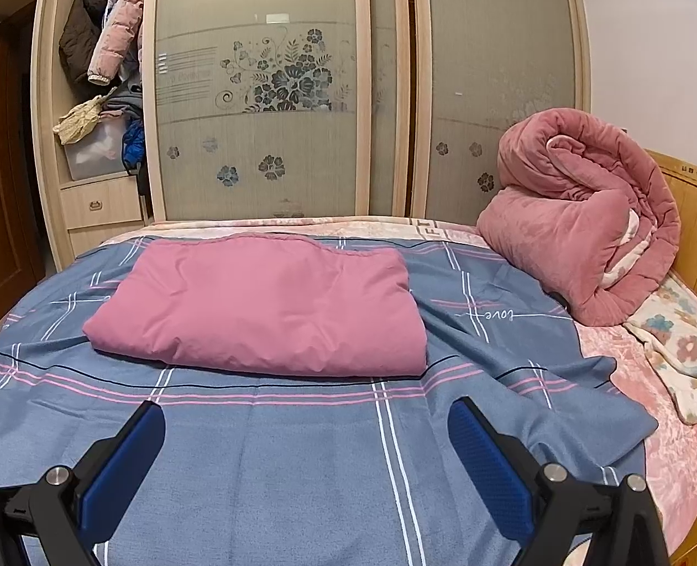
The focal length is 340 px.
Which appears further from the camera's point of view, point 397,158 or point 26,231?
point 26,231

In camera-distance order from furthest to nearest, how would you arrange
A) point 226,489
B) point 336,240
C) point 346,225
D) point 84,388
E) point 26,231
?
point 26,231 → point 346,225 → point 336,240 → point 84,388 → point 226,489

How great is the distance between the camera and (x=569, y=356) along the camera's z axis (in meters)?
0.52

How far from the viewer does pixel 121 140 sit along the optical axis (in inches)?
40.96

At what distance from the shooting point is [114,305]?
44.9 centimetres

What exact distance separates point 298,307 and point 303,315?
1.8 cm

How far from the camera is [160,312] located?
461mm

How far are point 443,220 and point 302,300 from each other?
93.1cm

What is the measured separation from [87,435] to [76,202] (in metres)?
1.29

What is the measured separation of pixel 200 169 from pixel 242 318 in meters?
0.87

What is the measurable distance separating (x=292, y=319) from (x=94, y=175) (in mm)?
1258

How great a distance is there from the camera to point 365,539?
0.827 ft

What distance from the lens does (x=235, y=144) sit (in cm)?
107.9

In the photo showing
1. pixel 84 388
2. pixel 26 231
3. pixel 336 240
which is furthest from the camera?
pixel 26 231

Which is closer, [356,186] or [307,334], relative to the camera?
[307,334]

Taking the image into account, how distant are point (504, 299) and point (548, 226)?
241 mm

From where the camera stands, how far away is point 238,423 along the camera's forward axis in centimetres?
37.2

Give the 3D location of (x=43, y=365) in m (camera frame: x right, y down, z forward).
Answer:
(-0.490, 0.127, 0.375)

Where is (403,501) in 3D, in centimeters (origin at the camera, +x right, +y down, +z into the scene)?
(6.2, 21.8, 29.1)

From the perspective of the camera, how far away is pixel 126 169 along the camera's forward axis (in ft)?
3.58

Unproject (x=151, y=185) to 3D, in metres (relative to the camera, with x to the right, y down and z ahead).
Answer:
(-0.716, -0.376, 1.073)

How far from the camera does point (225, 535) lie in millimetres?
238
